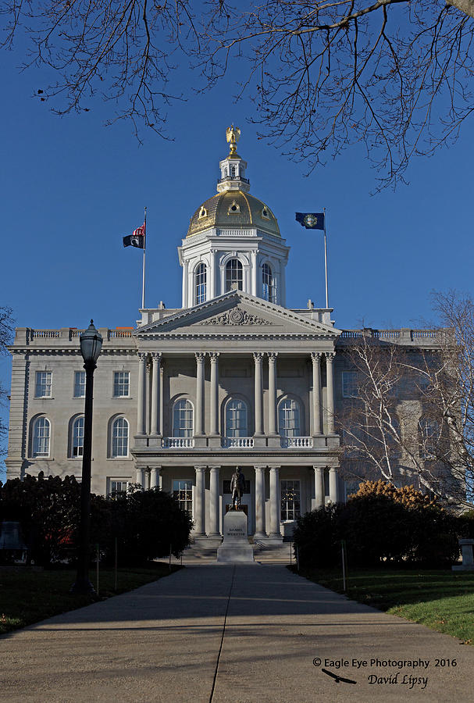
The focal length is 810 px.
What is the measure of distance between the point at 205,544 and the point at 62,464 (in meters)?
14.2

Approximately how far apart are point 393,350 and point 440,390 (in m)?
15.1

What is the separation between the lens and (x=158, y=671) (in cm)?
710

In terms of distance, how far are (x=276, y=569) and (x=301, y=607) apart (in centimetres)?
1843

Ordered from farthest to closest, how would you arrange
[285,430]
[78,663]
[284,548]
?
[285,430]
[284,548]
[78,663]

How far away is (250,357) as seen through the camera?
57.8 m

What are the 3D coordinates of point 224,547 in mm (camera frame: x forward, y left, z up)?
(40812, 633, -9943)

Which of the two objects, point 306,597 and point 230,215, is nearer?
point 306,597

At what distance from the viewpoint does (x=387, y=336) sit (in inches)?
2383

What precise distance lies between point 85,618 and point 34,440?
165ft

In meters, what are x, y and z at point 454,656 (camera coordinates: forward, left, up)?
(7.91, -2.13, -2.99)

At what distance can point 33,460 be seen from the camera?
194ft

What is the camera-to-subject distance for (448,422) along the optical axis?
33938mm

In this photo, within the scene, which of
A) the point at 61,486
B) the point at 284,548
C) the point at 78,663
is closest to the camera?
the point at 78,663

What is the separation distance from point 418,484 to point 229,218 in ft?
85.6

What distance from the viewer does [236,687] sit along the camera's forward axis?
6418 mm

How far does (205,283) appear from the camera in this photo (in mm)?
65250

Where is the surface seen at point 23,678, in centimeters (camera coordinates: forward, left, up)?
(680, 180, -276)

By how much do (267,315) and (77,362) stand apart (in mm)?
14985

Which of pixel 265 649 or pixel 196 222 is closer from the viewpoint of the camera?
pixel 265 649

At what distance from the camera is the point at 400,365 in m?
52.2

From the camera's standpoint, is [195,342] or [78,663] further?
[195,342]

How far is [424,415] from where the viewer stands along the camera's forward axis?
3972 centimetres
